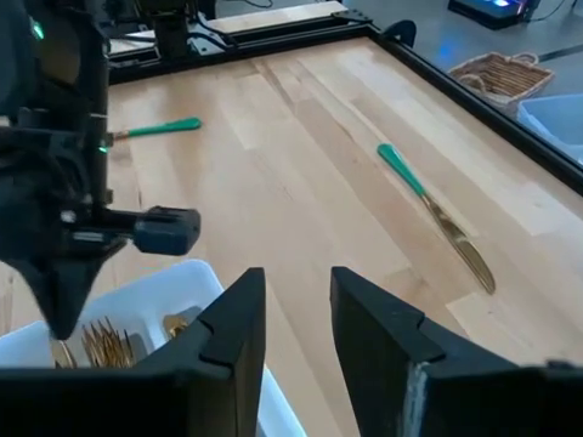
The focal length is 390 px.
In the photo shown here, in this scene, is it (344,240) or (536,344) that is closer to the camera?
(536,344)

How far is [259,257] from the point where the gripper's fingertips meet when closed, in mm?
300

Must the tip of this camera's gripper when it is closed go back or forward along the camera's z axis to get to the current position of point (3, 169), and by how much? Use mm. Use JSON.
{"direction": "forward", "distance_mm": 77}

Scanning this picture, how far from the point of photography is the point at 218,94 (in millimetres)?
623

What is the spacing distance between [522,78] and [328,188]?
2.090 m

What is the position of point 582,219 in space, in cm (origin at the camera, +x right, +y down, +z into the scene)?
(32.1, 0.1, 45.8)

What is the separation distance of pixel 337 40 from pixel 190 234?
63.7 centimetres

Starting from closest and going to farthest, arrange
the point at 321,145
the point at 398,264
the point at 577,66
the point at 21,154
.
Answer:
1. the point at 21,154
2. the point at 398,264
3. the point at 321,145
4. the point at 577,66

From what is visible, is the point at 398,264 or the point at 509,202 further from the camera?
the point at 509,202

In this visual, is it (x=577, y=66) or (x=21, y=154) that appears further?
(x=577, y=66)

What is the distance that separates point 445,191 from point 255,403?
0.449m

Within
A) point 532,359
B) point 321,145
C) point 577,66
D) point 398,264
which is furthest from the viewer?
point 577,66

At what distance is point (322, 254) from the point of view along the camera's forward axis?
1.350 feet

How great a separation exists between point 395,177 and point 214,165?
22.7 centimetres

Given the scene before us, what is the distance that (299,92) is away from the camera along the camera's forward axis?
629mm

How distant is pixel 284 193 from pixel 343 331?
38.1cm

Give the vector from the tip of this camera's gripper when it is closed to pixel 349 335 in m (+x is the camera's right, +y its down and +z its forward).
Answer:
(0.010, 0.008, -0.019)

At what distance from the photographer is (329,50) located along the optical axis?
737 mm

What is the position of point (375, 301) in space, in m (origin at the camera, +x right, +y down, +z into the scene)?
(0.017, 0.017, 0.082)

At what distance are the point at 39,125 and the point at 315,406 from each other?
0.271 metres

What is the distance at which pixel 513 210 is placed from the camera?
0.463 metres

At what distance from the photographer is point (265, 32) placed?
748 millimetres

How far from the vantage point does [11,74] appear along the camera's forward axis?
0.152m

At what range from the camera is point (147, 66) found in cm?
64.7

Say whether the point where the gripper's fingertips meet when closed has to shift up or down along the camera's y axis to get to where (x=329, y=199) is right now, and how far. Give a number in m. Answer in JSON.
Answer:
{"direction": "up", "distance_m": 0.041}

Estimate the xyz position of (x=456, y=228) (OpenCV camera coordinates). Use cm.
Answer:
(17.8, 1.1, 44.1)

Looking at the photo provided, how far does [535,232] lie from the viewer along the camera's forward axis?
1.451 ft
